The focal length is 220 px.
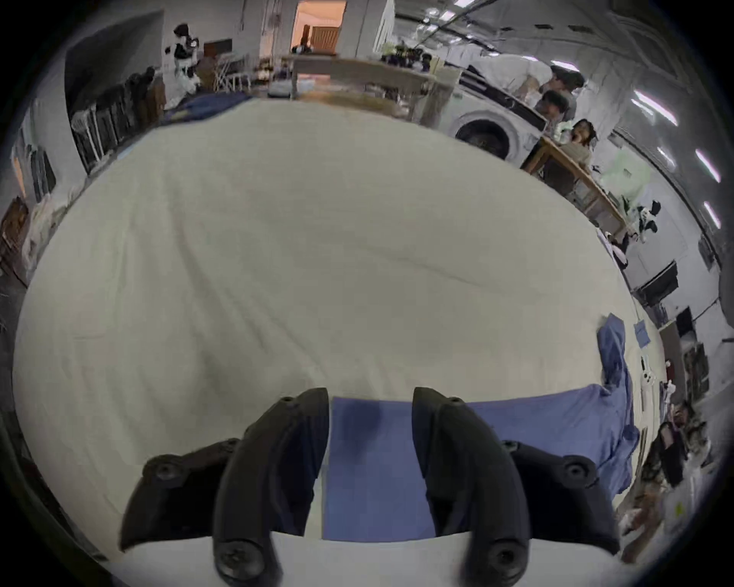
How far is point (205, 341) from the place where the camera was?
5.32 inches

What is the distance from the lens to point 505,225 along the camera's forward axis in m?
0.31

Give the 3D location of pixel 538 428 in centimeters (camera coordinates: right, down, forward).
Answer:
(17.9, 14.2, 15.2)

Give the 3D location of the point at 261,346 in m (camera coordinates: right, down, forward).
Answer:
(-0.078, 0.039, 0.145)

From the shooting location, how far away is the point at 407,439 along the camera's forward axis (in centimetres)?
13.5

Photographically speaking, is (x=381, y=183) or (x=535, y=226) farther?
(x=535, y=226)

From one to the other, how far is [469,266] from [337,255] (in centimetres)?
14.9

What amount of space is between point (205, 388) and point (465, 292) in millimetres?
249

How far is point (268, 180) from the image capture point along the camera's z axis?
0.775ft

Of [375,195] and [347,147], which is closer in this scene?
[375,195]

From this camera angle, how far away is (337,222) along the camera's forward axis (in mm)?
221

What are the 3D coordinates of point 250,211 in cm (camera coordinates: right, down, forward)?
(-12.7, -9.1, 20.5)

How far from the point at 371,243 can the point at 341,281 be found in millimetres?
57

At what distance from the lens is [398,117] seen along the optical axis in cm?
100.5

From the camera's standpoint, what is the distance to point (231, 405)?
0.394ft

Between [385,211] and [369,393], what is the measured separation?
0.20m

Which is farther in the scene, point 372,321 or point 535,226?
point 535,226

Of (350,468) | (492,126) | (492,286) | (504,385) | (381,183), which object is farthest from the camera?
(492,126)

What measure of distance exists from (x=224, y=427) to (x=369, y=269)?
17.7 centimetres

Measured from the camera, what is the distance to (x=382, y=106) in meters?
1.05

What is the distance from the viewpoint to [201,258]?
165 mm

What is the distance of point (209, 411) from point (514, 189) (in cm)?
68.8

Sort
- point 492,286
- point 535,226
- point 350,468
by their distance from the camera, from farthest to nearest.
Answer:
1. point 535,226
2. point 492,286
3. point 350,468
